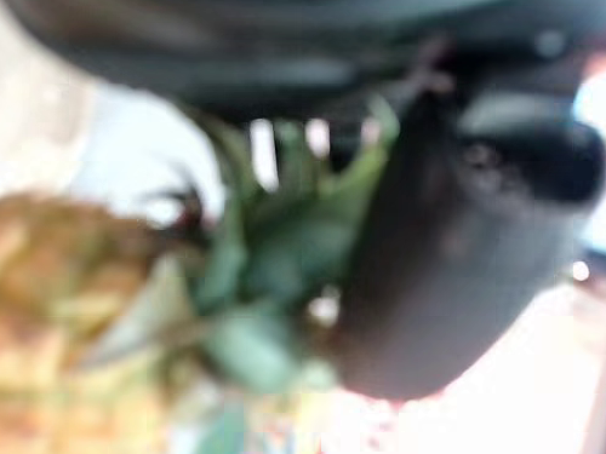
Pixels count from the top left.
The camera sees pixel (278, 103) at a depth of 0.062 metres.
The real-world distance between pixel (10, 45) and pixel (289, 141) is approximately 0.132 metres.
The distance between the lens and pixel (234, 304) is 0.075 metres.
